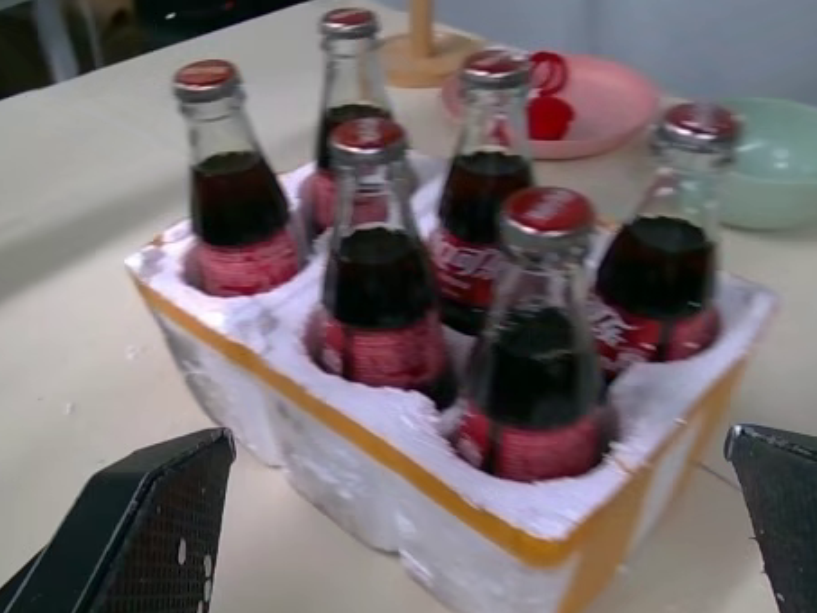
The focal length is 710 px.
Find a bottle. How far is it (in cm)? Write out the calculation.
Location: (538, 422)
Opposite edges: (524, 480), (584, 198)
Apparent size = √((584 − 524)² + (480 − 198)²) = 288 px
True size ≈ 9.2 cm
Distance from the camera = focal length × true size ÷ apparent size = 710 × 9.2 ÷ 288 = 22.7 cm
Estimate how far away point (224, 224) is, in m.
0.31
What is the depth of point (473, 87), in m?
0.28
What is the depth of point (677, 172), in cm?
24.7
